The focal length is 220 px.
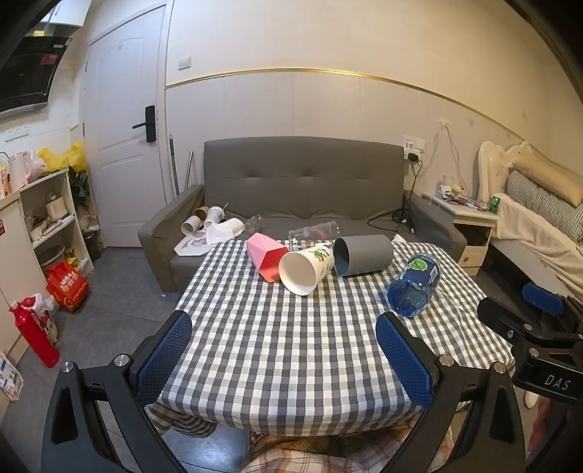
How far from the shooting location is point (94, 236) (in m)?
1.406

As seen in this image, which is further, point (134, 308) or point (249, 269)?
point (134, 308)

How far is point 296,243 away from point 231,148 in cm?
94.6

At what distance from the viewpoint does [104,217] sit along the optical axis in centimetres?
143.3

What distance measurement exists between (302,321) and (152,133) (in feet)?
4.869

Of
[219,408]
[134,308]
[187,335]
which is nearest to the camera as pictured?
[187,335]

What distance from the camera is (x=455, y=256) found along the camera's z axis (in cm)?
75.9

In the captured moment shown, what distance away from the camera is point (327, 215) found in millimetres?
1212

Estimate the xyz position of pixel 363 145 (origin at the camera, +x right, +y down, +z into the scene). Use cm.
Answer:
(44.1, -57.6, 108.7)

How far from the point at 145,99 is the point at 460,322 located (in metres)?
1.798

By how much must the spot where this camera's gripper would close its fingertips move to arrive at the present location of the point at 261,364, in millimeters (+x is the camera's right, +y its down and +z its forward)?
(-26, 100, 110)

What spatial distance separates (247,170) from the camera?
116.6 centimetres

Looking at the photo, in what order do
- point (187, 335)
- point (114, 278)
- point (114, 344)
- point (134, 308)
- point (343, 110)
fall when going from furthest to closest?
point (114, 278) > point (343, 110) > point (134, 308) > point (114, 344) > point (187, 335)

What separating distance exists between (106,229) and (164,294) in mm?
1036

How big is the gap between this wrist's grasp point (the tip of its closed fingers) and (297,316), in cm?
19.4

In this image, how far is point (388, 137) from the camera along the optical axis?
1119 mm

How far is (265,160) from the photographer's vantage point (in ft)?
3.760

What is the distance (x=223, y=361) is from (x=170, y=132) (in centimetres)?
141.3

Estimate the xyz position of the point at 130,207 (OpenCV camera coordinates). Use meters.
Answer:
(-1.153, -0.318, 1.388)

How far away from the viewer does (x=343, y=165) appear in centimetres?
113.0

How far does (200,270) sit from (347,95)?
1.220 m

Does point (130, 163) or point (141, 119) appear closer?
point (141, 119)

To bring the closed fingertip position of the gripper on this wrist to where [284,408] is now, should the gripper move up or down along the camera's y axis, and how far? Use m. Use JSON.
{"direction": "down", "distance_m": 0.129}

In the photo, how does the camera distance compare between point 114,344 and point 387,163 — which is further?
point 387,163

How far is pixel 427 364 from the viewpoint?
6.3 cm

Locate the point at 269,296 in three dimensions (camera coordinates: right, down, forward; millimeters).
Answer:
(-23, 75, 353)

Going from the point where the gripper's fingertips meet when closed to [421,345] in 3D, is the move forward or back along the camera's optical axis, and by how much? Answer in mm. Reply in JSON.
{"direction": "back", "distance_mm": 56}
